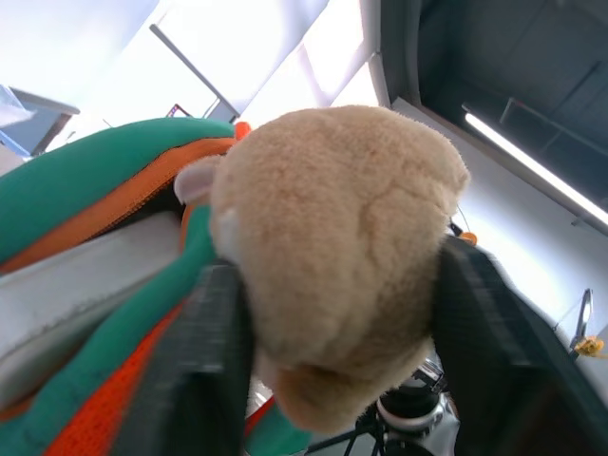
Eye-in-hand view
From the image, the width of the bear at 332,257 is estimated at 5.3 cm.
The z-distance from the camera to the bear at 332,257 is 7.4 cm.
